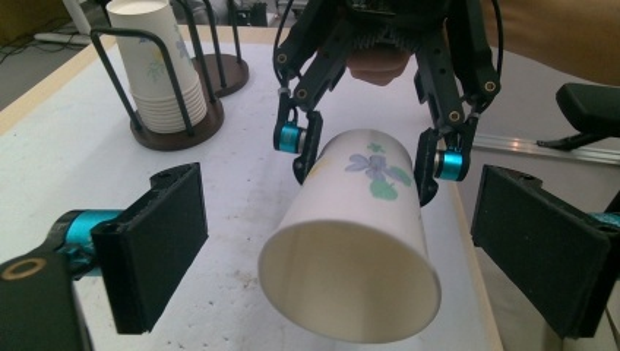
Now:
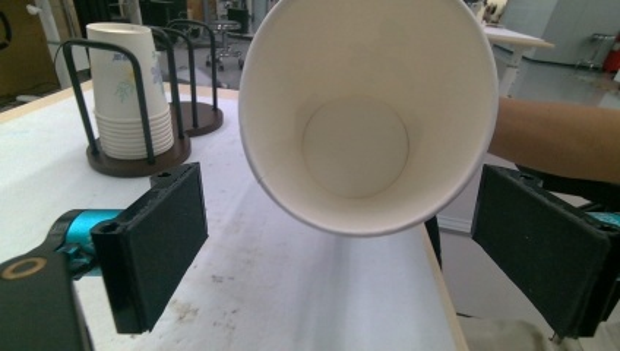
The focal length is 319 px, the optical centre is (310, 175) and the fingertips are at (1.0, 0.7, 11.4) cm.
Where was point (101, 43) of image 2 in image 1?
[126, 30]
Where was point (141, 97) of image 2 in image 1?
[171, 75]
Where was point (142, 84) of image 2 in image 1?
[171, 62]
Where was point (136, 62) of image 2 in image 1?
[162, 43]
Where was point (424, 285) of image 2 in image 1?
[452, 247]
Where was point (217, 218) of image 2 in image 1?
[259, 189]
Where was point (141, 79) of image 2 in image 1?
[169, 58]
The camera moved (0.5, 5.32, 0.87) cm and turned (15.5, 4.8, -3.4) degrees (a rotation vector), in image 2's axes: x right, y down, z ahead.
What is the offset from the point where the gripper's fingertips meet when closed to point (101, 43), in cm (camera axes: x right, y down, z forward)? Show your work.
In image 1: (126, 30)
Lens distortion: small
With the camera's turn undone = (126, 30) rotated by (-15.5, -4.8, 3.4) degrees = (113, 110)
Shift in y = 110 − 43 = 67 px
Pixels from centre = 110 − 175 = -65 px
Depth = (focal length × move down − pixels from centre × move ahead) / shift = (319 × 5.32 − (-65) × 0.87) / 67 = (1697.08 − (-56.55)) / 67 = 1753.63 / 67 = 26.2 cm
Right of the camera ≈ -17.3 cm
Down from the camera ≈ -11.1 cm
Offset = (right, down, depth) − fingertips = (-17.3, -11.1, 26.2) − (1.0, 0.7, 11.4) = (-18.3, -11.8, 14.8) cm
Between the fingers? no
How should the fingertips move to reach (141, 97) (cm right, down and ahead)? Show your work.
In image 1: (171, 75)
Lens distortion: small
With the camera's turn undone = (171, 75) rotated by (-15.5, -4.8, 3.4) degrees = (149, 154)
Shift in y = 154 − 97 = 57 px
Pixels from centre = 154 − 175 = -21 px
Depth = (focal length × move down − pixels from centre × move ahead) / shift = (319 × 5.32 − (-21) × 0.87) / 57 = (1697.08 − (-18.27)) / 57 = 1715.35 / 57 = 30.1 cm
Right of the camera ≈ -16.1 cm
Down from the camera ≈ -7.5 cm
Offset = (right, down, depth) − fingertips = (-16.1, -7.5, 30.1) − (1.0, 0.7, 11.4) = (-17.1, -8.2, 18.7) cm
Between the fingers? no
